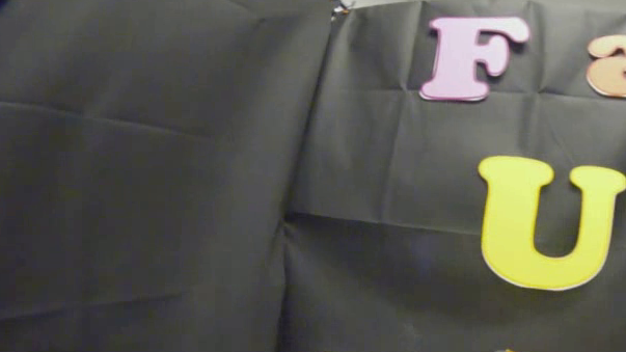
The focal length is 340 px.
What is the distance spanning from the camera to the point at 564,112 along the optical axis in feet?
2.063

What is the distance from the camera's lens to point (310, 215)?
0.897m

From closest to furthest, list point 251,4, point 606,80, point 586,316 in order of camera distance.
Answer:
1. point 586,316
2. point 606,80
3. point 251,4

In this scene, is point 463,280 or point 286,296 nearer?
point 463,280

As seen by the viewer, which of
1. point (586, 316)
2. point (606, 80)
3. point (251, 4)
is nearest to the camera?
point (586, 316)

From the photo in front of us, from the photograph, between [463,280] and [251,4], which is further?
[251,4]

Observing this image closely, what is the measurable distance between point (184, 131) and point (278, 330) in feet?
2.114

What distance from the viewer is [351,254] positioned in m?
0.806

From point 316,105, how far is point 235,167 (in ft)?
1.129

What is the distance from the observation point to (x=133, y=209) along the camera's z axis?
0.627 meters

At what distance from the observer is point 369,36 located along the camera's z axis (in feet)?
3.350

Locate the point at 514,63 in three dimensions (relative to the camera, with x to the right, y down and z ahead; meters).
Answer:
(0.513, -0.371, 0.734)

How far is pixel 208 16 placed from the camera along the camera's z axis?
0.741 meters

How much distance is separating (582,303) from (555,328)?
0.091 m

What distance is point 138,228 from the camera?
632 millimetres

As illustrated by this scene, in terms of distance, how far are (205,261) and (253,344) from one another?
29.1cm

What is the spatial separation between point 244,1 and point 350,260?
0.861 metres

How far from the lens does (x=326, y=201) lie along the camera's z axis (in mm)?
881

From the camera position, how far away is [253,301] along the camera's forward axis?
2.638ft

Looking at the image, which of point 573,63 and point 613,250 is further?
point 573,63

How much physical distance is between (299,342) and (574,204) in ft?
2.708

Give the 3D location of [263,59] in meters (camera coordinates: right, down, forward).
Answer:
(-0.159, -0.367, 0.881)

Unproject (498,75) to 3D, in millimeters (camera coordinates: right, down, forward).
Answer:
(470, -326, 749)
